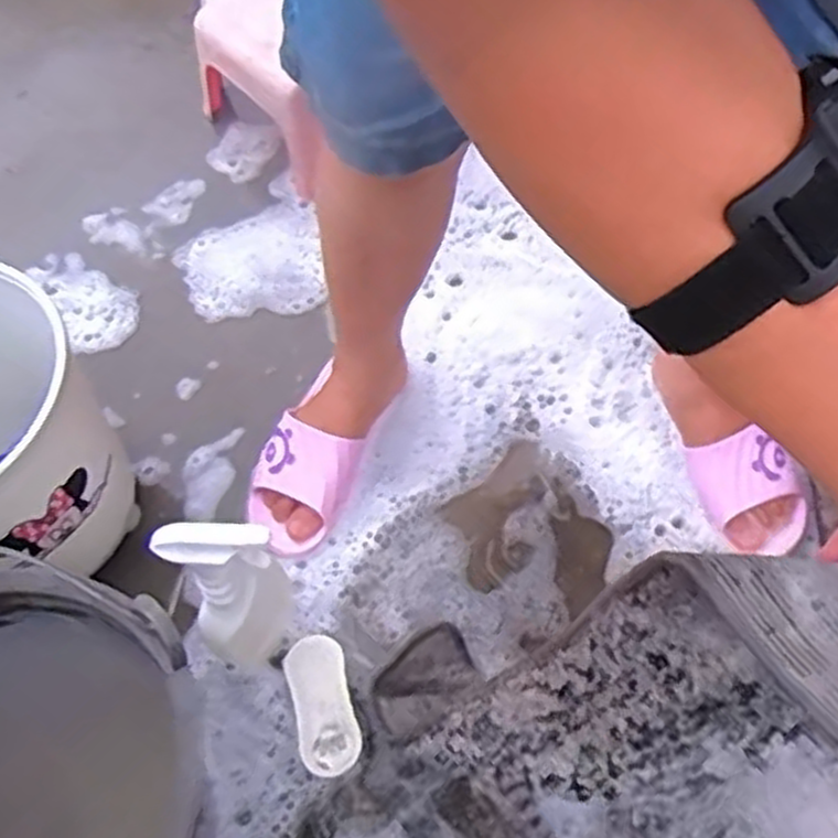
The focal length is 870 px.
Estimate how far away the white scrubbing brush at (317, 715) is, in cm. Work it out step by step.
Edge pixels: (309, 635), (337, 777)
Actual size across the line of sight ~ 13.0 cm
Size in pixels = sqrt((337 - 309)**2 + (777 - 635)**2) = 145 px
Depth = focal length * actual size / size in pixels = 870 * 13.0 / 145 = 78.0 cm
